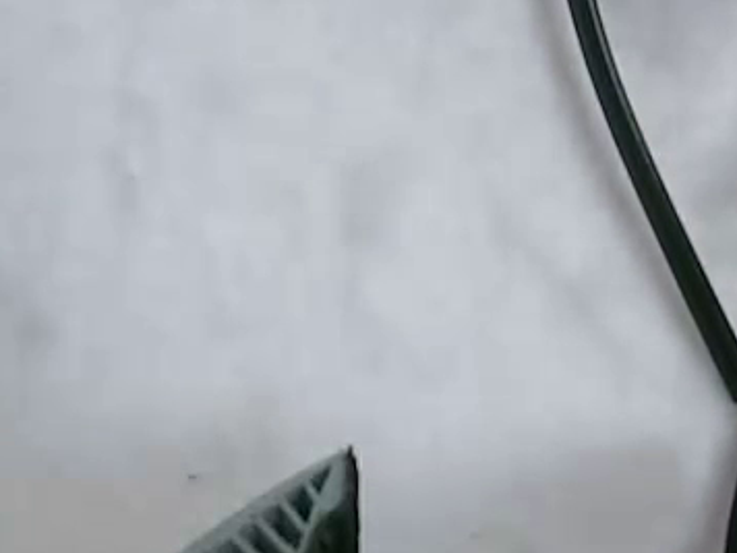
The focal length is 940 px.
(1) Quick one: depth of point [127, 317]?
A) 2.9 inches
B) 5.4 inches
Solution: B) 5.4 inches
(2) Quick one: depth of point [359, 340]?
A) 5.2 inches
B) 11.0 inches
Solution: A) 5.2 inches
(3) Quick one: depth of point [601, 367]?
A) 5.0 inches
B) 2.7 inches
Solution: A) 5.0 inches
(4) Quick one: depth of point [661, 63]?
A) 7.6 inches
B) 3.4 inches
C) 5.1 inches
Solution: C) 5.1 inches
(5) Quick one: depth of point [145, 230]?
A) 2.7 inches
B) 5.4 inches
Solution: B) 5.4 inches
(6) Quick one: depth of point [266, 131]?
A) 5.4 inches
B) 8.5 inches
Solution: A) 5.4 inches
